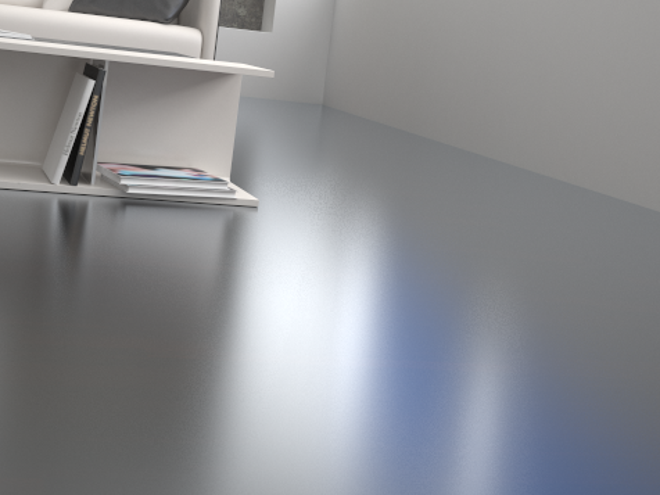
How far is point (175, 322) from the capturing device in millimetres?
1697

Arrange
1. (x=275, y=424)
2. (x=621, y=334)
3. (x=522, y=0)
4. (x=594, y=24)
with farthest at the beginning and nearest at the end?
1. (x=522, y=0)
2. (x=594, y=24)
3. (x=621, y=334)
4. (x=275, y=424)

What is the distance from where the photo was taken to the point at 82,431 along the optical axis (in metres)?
1.23

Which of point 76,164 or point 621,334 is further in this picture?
point 76,164

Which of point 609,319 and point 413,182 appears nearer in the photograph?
point 609,319

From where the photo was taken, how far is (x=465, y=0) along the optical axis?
523cm

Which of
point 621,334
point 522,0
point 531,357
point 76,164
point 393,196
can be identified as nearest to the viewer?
point 531,357

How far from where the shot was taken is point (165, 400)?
1363 mm

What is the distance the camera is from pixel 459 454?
4.31ft

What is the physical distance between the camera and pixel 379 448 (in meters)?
1.30

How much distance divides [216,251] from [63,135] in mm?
687

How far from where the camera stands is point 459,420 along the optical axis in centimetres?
143

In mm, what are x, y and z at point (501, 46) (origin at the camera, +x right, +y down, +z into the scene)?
(689, -802, 4859)

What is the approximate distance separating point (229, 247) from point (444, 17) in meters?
3.40

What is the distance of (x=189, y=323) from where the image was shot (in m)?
1.70

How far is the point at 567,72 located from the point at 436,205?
1319 millimetres

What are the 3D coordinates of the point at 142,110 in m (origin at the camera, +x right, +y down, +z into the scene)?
(-0.46, -0.33, 2.98)

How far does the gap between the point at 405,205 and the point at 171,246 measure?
1.06m

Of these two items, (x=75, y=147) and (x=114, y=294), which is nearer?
(x=114, y=294)

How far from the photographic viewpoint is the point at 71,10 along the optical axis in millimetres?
4743

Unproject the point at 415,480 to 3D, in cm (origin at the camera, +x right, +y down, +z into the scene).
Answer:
(8, 22, 122)

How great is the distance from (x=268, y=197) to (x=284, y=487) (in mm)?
1882

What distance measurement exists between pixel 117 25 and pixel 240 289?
107 inches
